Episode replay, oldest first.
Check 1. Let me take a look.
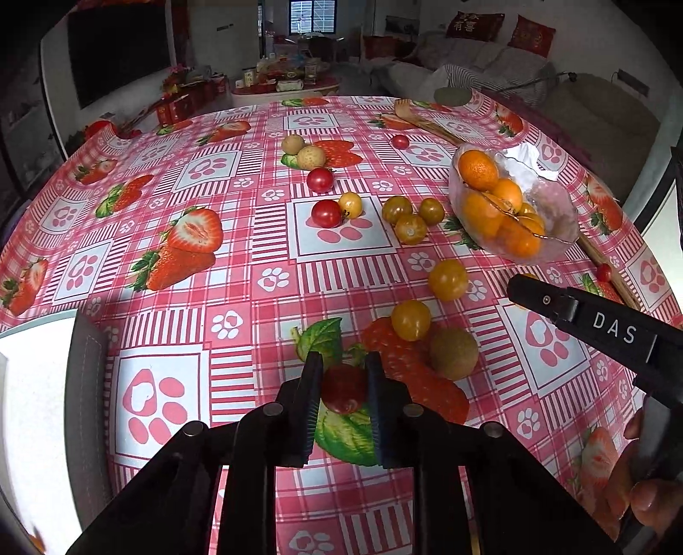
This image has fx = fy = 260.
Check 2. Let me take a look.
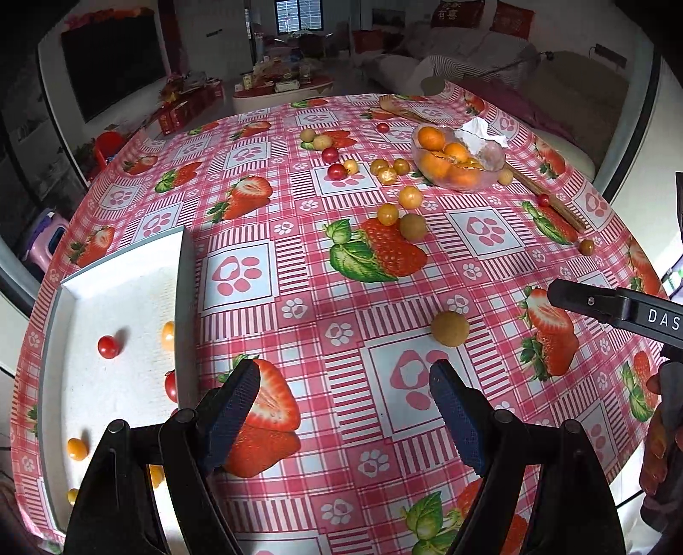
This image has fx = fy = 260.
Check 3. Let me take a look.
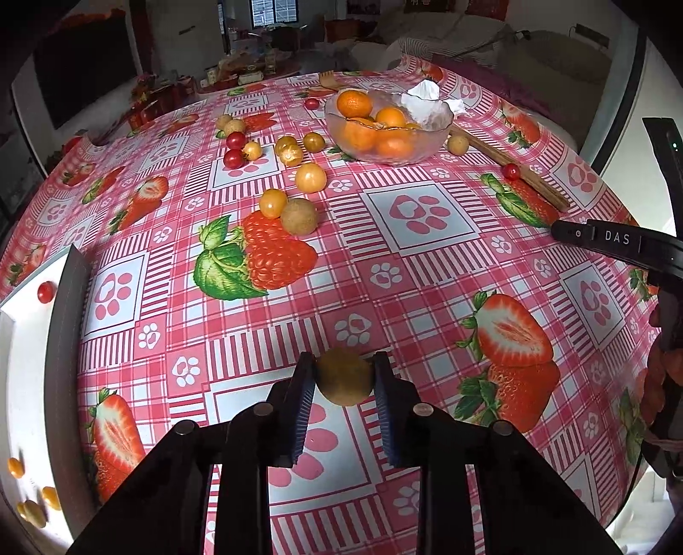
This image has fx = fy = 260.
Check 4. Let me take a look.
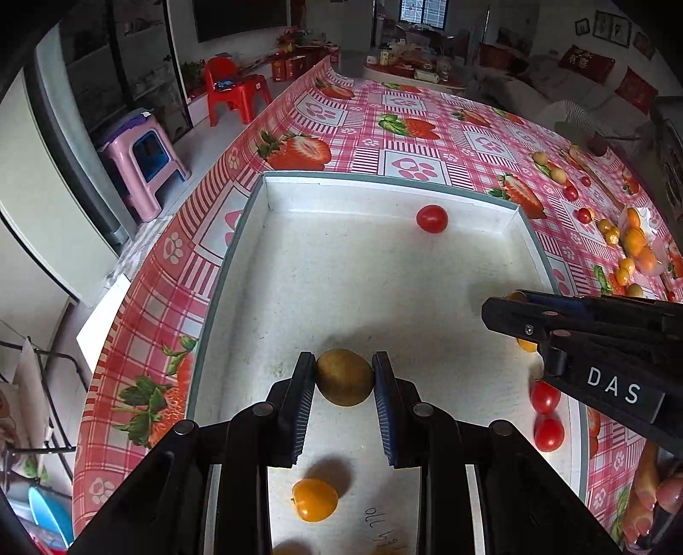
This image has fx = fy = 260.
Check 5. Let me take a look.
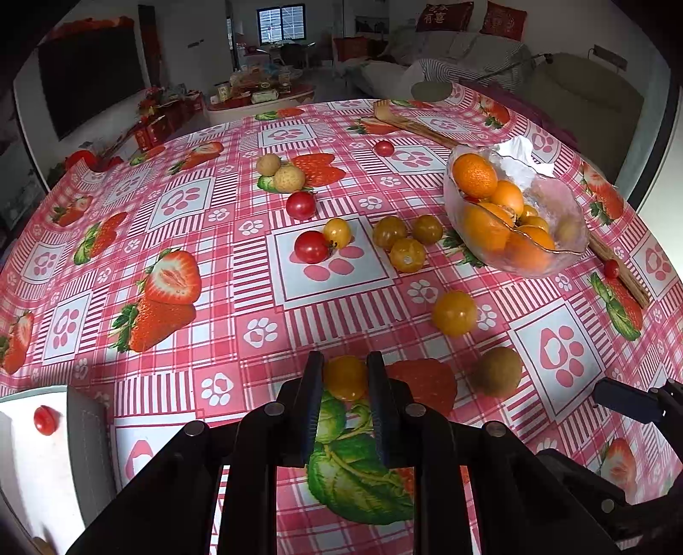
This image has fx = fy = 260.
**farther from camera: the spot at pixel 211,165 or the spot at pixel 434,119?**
The spot at pixel 434,119

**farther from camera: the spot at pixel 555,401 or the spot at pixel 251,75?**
The spot at pixel 251,75

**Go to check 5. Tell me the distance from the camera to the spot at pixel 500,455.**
2.1 in

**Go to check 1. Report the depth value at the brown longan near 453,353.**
4.5 in

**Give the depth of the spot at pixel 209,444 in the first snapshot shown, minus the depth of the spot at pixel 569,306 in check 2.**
-2.2 in

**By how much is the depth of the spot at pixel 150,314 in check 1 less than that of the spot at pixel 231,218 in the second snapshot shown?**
4.9 in

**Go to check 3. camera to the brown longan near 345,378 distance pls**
4.1 in

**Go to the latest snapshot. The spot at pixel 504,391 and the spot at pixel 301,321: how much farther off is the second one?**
1.7 in

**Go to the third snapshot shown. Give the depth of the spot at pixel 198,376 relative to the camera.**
4.9 in

